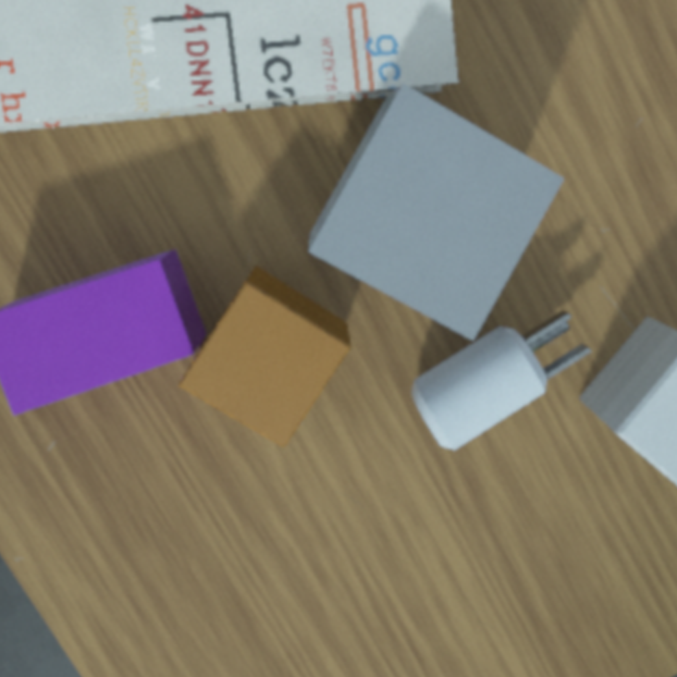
the block at (92,331) left-right relation to gripper - left
the block at (268,358) left-right relation to gripper - left
the plug at (488,379) left-right relation to gripper - right
the spot at pixel (57,647) left-right relation to gripper - left
fingertip distance (the block at (434,212)) - 123 millimeters
the block at (268,358) forward offset from the jaw tips along the tool axis - 107 millimeters
fingertip approach distance the block at (92,331) - 112 millimeters
